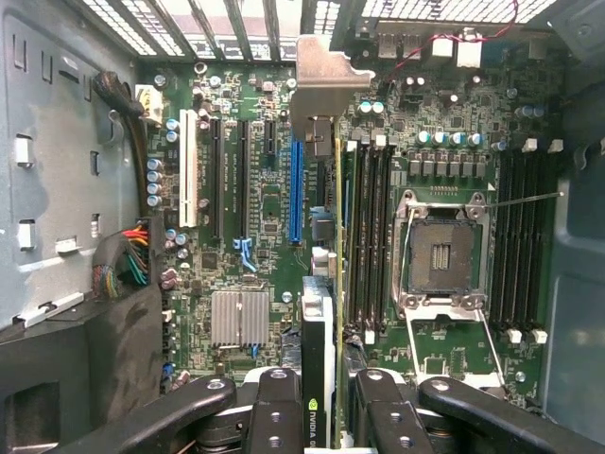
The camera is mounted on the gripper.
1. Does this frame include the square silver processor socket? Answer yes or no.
yes
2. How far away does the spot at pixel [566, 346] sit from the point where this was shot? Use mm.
Roughly 281mm from the viewpoint.
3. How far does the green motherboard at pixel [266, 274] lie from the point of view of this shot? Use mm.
Looks like 294mm.
